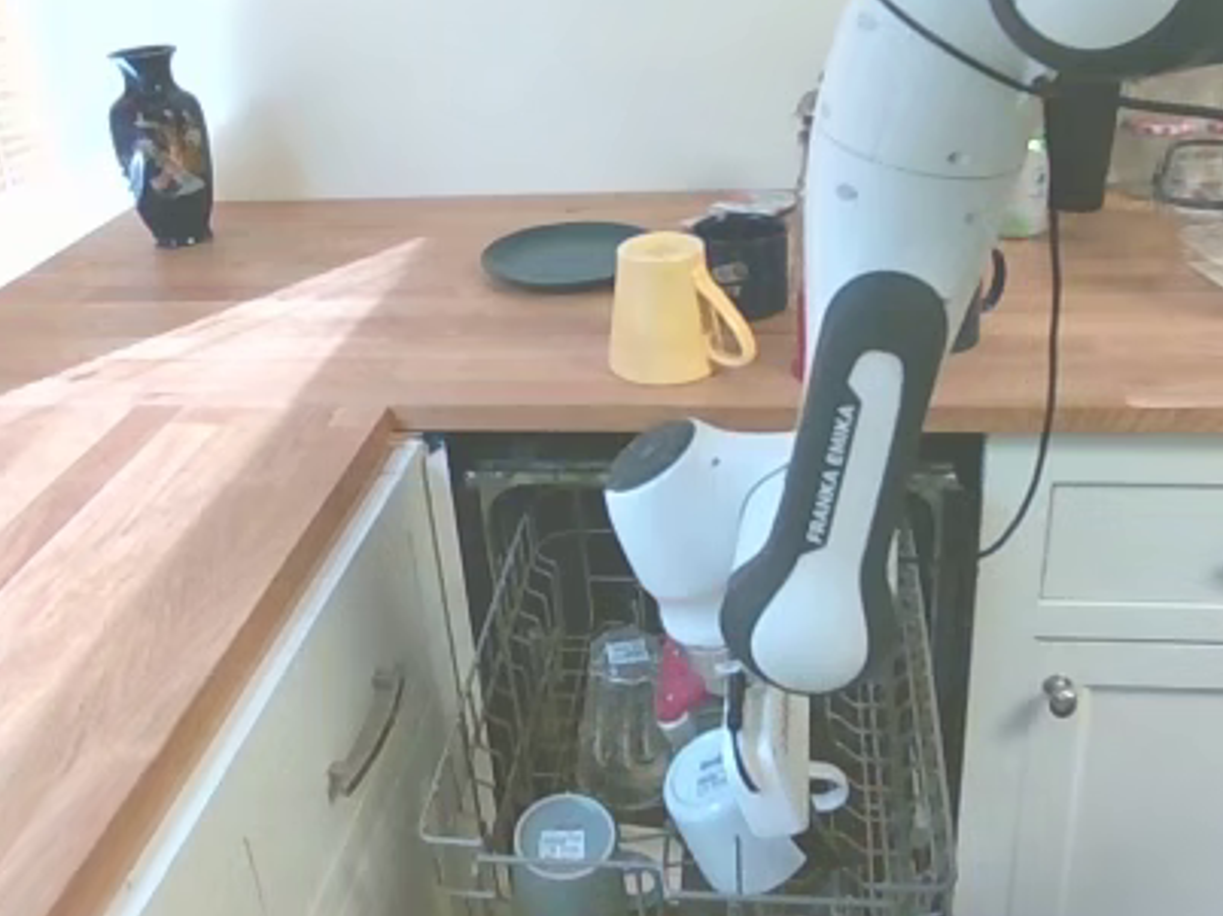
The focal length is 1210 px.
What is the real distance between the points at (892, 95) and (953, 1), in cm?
5.1
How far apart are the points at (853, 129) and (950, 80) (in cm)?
5.5
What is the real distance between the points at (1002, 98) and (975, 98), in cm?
1.4
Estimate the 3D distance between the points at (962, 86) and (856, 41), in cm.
6.1
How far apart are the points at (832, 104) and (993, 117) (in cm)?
8.4
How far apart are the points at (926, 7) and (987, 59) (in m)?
0.038
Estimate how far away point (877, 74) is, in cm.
59.1
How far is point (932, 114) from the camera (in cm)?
58.2
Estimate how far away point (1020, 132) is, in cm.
59.3
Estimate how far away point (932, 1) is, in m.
0.567
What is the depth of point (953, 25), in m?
0.565
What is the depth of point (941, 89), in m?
0.576
